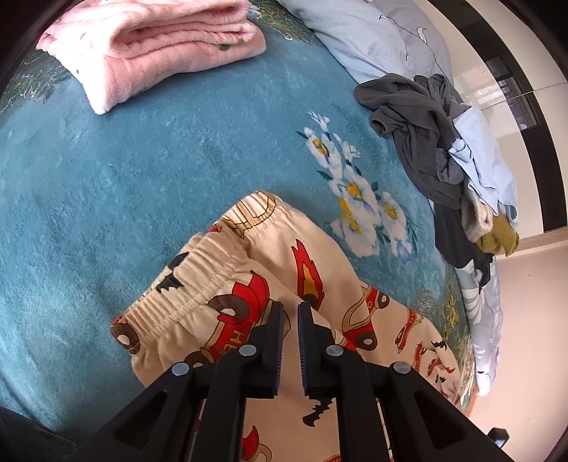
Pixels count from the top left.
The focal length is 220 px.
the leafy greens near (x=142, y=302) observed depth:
Leafy greens not found
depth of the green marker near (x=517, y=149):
Green marker not found
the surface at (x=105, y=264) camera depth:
10.5 centimeters
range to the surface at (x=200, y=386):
6.0 centimeters
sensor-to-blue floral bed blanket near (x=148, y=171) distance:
13.0 centimeters
